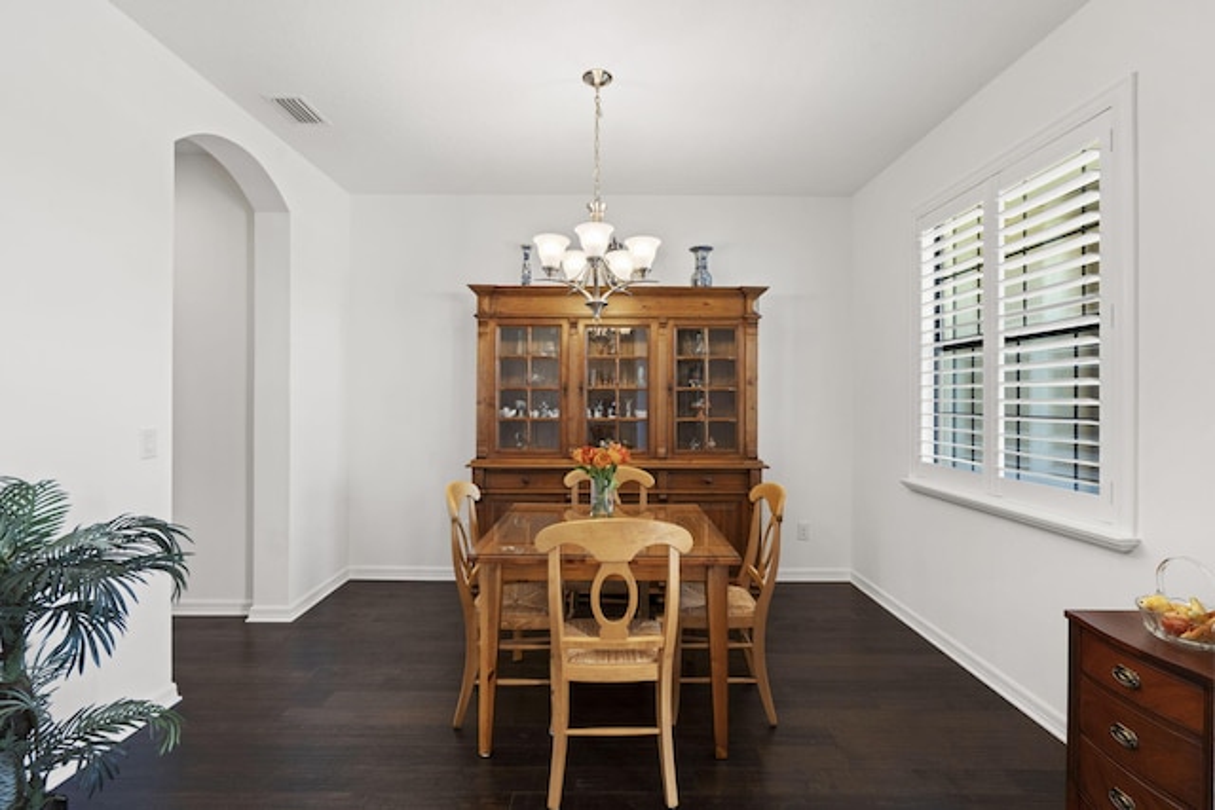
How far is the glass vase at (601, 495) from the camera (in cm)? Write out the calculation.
Opposite edges: (602, 478), (602, 517)
Physical size ≈ 18.3 cm
Apparent size = 517 − 478 = 39 px
Focal length ≈ 640 px
Distance = focal length × physical size ÷ apparent size = 640 × 18.3 ÷ 39 = 300.3 cm
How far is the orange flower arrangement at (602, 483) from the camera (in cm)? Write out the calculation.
Opposite edges: (602, 443), (602, 516)
Physical size ≈ 33.8 cm
Apparent size = 516 − 443 = 73 px
Distance = focal length × physical size ÷ apparent size = 640 × 33.8 ÷ 73 = 296.3 cm
